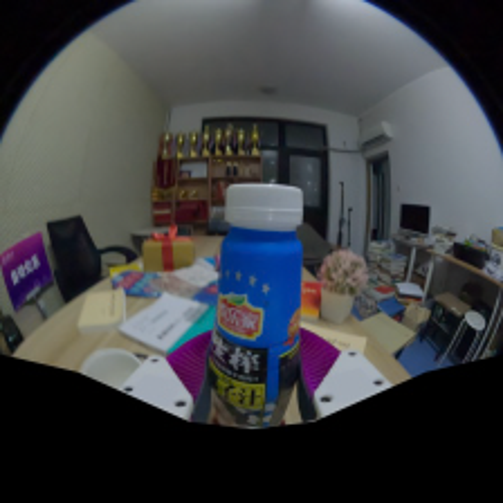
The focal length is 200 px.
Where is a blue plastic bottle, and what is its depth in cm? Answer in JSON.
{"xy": [257, 304], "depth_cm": 8.0}
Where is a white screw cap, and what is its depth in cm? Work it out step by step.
Location: (263, 207)
Edge pixels: (263, 185), (263, 230)
Apparent size = 230 - 185 = 45 px
Real size ≈ 1.8 cm
Depth = focal length · real size / apparent size = 200 · 1.8 / 45 = 8.0 cm
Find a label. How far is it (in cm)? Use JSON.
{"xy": [243, 360], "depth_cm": 8.2}
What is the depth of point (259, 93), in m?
2.519
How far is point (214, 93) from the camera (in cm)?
245.5
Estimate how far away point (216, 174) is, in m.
2.988
